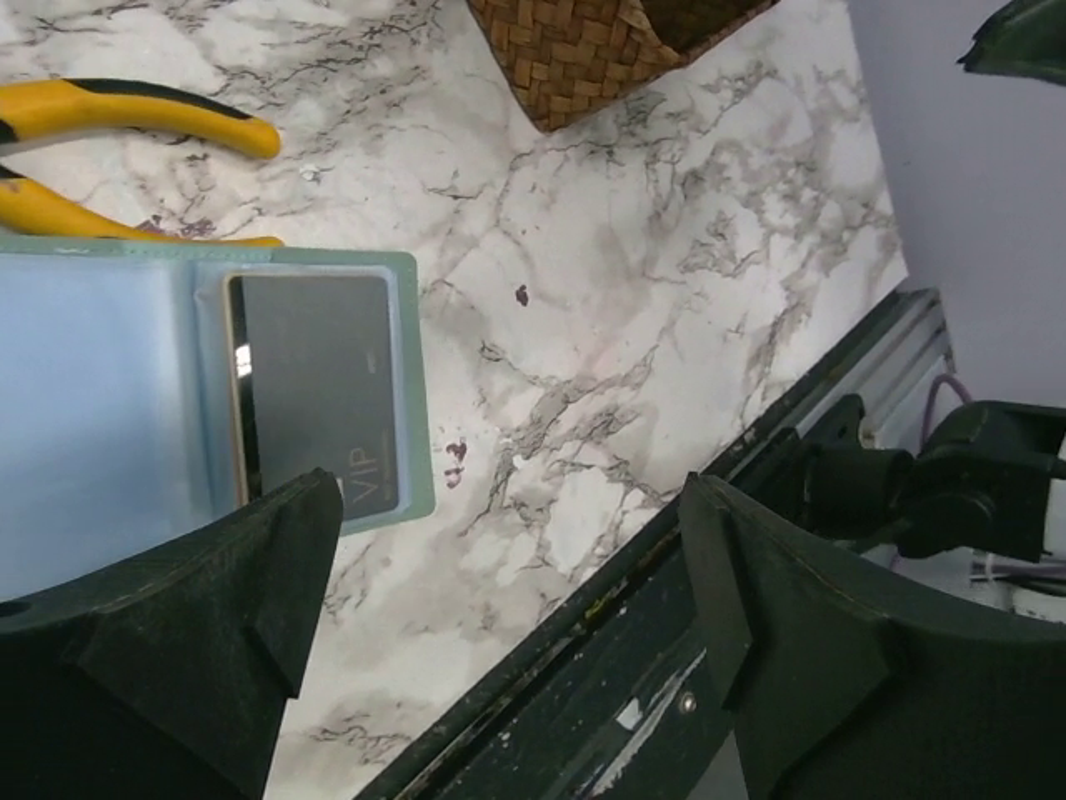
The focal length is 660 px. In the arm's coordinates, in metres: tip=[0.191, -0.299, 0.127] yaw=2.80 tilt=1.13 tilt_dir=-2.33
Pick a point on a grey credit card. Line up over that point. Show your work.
Grey credit card: at (312, 334)
Where the gripper would land: (312, 485)
Error right in the picture ~ -0.011 m
Error up in the picture ~ 0.050 m
Picture right, in the arm's axes = (cos(yaw), sin(yaw)) = (cos(2.80), sin(2.80)) = (-0.942, 0.335)
Picture up, in the arm's axes = (-sin(yaw), cos(yaw)) = (-0.335, -0.942)
Move = error right * picture right + error up * picture up = -0.011 * (-0.942, 0.335) + 0.050 * (-0.335, -0.942) = (-0.006, -0.051) m
Target = tip + move = (0.191, -0.299) + (-0.006, -0.051) = (0.185, -0.350) m
Distance to move = sqrt((-0.006)**2 + (-0.051)**2) = 0.051 m
Lined up to begin with (within 0.02 m)? 0.051 >= 0.02, so no
